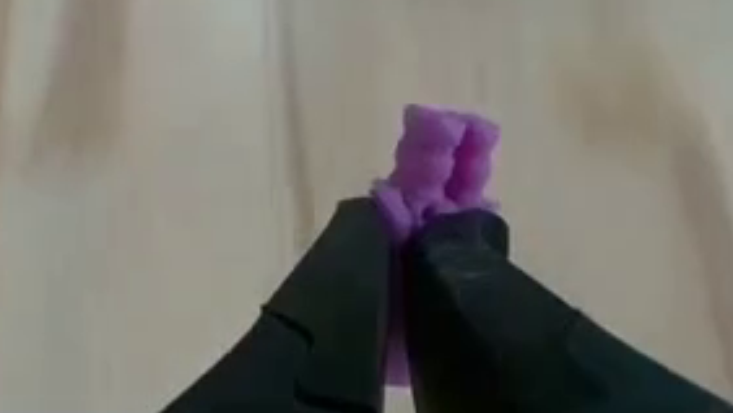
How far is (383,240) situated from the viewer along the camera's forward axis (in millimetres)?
95

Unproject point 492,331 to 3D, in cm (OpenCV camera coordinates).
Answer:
(1.1, 1.0, 7.4)

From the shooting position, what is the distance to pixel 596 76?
255mm

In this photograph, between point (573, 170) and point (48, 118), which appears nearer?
point (573, 170)

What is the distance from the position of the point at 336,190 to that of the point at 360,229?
15.5cm

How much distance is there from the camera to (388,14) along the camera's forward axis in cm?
27.0

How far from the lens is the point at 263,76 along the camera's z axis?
0.266 meters

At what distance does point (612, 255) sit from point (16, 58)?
0.658 ft

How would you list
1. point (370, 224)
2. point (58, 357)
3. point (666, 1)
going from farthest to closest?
point (666, 1)
point (58, 357)
point (370, 224)

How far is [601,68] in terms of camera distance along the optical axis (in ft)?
0.841

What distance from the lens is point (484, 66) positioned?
260 millimetres

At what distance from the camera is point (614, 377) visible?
0.220 ft

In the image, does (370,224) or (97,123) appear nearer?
(370,224)

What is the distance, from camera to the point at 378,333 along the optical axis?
7.3 centimetres

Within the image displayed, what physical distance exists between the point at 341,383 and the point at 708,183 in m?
0.202

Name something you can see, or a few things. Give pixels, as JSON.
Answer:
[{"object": "purple trinket", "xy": [443, 154]}]

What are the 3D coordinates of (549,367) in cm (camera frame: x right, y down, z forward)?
(1.4, 1.2, 6.8)

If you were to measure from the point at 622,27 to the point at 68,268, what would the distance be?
0.603 ft
